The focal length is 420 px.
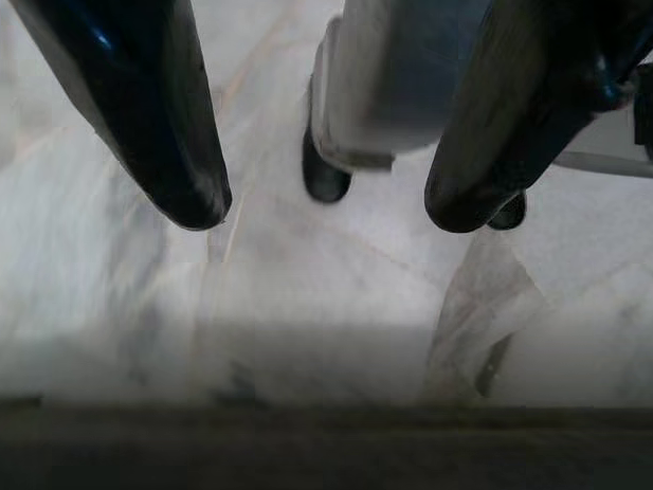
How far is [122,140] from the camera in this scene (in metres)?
0.063

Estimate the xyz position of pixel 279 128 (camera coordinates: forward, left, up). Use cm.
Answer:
(59.8, 6.7, 16.6)

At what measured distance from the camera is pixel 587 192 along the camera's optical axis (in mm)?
641

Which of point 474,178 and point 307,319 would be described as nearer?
point 474,178

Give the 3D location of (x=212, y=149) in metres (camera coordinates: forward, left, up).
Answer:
(0.085, 0.023, 0.019)

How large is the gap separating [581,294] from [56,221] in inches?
30.61

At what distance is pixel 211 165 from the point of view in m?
0.084

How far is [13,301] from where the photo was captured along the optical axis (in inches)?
22.79

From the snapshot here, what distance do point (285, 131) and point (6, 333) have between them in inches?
18.91

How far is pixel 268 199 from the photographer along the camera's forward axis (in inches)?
23.52

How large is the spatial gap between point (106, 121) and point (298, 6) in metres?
0.633

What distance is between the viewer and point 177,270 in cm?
59.1

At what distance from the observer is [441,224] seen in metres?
0.104

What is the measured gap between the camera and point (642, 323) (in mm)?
647

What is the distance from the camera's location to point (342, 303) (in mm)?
605

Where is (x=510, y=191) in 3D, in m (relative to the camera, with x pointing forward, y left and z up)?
(0.076, -0.033, 0.010)

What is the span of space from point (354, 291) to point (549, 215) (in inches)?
12.64

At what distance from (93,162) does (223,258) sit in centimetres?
22.9

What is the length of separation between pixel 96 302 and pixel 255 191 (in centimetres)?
27.2

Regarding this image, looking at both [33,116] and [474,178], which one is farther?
[33,116]
